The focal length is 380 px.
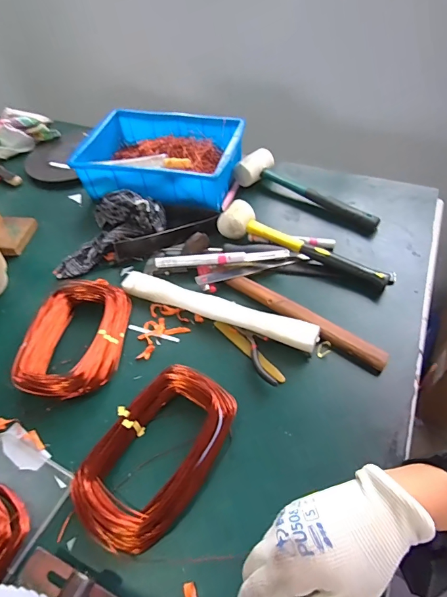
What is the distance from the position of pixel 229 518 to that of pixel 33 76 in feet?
5.31

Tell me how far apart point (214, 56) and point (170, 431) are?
1205 mm

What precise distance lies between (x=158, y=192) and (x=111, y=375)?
35.5cm

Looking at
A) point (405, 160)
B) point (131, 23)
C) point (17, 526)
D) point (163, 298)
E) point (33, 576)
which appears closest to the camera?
point (33, 576)

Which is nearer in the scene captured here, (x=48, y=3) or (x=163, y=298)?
(x=163, y=298)

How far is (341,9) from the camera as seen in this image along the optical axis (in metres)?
1.06

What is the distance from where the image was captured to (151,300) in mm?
576

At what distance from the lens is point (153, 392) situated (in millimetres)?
458

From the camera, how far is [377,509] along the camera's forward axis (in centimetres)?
24.8

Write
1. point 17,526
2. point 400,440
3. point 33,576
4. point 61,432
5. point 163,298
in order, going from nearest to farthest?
point 33,576, point 17,526, point 400,440, point 61,432, point 163,298

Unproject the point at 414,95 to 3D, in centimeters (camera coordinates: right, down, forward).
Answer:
(64.8, -68.5, 126.2)

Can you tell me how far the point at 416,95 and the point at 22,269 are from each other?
1.32m

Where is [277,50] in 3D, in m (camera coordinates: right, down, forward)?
(0.167, -0.759, 1.159)

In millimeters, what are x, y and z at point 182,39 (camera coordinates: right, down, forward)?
(-129, -817, 1204)

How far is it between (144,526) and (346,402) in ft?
0.87

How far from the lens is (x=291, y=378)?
48.1 cm

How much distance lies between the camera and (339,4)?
1051 millimetres

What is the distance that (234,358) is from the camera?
1.667ft

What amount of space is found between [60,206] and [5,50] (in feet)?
3.40

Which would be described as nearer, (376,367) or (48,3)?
(376,367)

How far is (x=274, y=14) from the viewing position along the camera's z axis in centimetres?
109.4

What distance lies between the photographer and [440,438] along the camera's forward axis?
1.19 m

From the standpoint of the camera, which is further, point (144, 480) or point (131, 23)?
point (131, 23)
